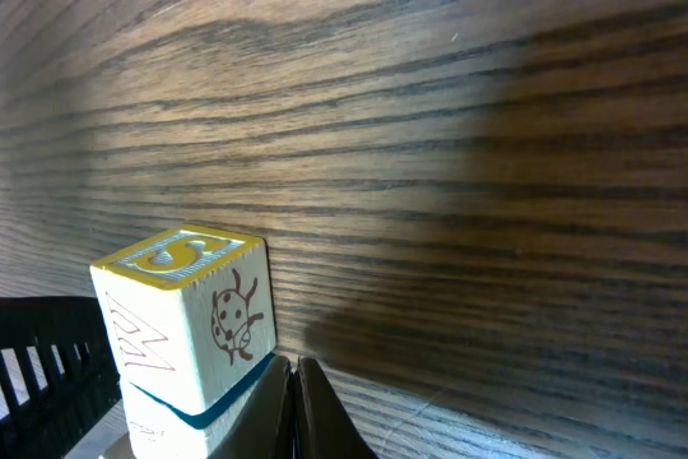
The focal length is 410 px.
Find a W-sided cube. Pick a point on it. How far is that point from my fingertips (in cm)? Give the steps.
Where the fingertips would meet: pixel (291, 379), depth ~ 9.5 cm
W-sided cube: pixel (181, 284), depth ~ 8.1 cm
Ahead = object depth - fingertip depth = 8.1 - 9.5 = -1.4 cm
Right of the fingertips ~ -2.2 cm
Down from the fingertips ~ -2.4 cm
Straight-line distance = sqrt(ahead**2 + right**2 + down**2) = sqrt((-1.4)**2 + (-2.2)**2 + (-2.4)**2) = 3.5 cm
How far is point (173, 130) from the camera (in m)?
0.106
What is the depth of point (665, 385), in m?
0.062
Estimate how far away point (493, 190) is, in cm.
6.7
